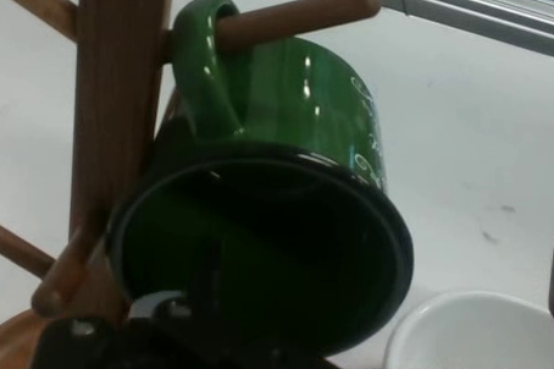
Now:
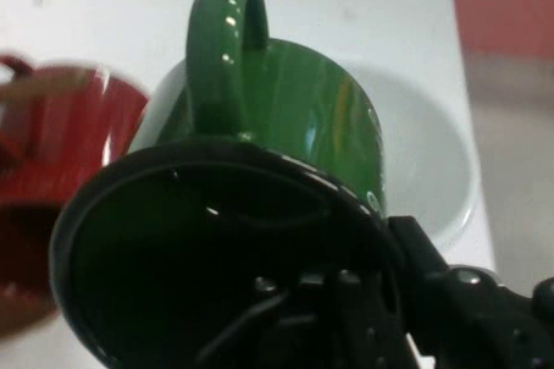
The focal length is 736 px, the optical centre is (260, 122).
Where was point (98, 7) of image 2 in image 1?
hidden
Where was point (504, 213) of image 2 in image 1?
out of view
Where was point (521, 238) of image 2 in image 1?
out of view
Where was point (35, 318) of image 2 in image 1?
out of view
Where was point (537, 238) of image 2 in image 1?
out of view
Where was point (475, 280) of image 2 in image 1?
on the gripper
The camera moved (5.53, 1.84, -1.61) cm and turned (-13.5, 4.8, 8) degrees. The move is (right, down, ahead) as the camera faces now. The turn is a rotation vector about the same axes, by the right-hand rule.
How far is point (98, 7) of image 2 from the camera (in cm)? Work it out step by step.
Match in image 1: hidden, so can't triangulate
Depth by eye ≈ 55.2 cm
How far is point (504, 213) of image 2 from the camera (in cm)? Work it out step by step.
Match in image 1: out of view, so can't triangulate
Depth by eye ≈ 129.0 cm
